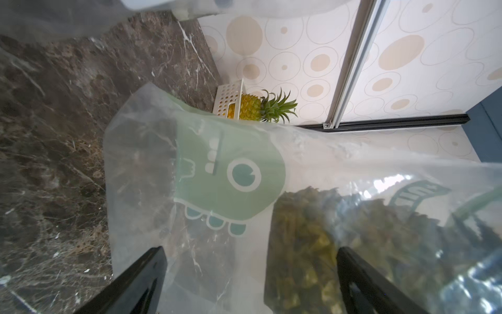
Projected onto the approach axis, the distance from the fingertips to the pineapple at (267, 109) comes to 429 millimeters.
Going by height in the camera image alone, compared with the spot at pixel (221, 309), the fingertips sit higher.
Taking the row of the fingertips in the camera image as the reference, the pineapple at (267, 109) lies above it.
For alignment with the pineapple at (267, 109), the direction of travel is right.
